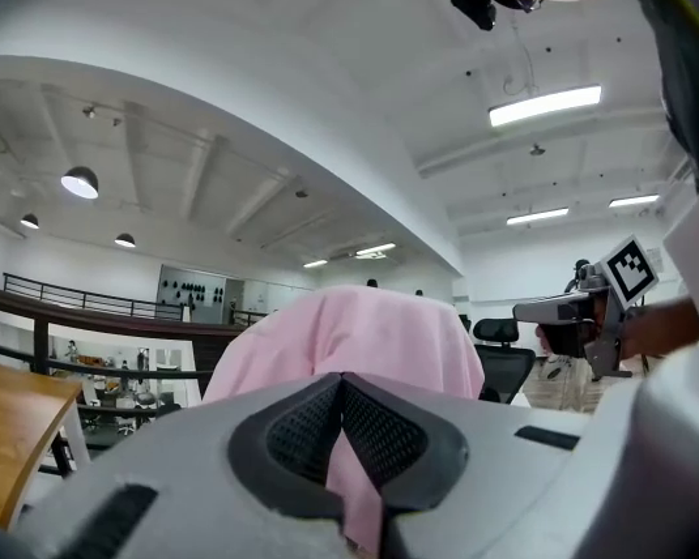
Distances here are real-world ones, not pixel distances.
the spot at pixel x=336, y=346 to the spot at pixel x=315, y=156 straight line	5.2 ft
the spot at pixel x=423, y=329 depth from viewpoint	0.6 ft
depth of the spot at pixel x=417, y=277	18.7 ft
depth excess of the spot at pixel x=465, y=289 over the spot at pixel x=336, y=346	15.1 ft
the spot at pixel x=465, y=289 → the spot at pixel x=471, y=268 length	1.9 ft
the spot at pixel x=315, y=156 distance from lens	4.4 ft
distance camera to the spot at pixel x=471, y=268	15.8 ft
